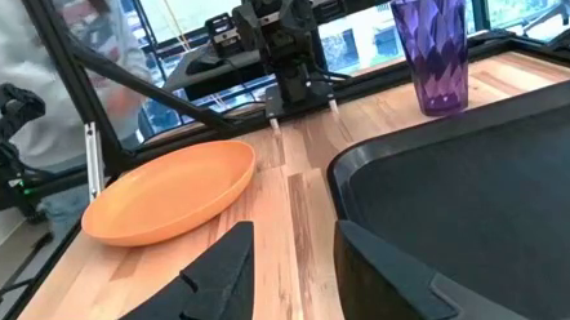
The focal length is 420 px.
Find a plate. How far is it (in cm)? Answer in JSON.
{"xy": [172, 192], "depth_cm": 63.4}
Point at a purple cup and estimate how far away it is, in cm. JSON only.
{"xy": [427, 10], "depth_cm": 50.7}
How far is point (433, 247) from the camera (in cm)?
34.6
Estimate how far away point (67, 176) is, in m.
0.804
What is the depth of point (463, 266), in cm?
31.8
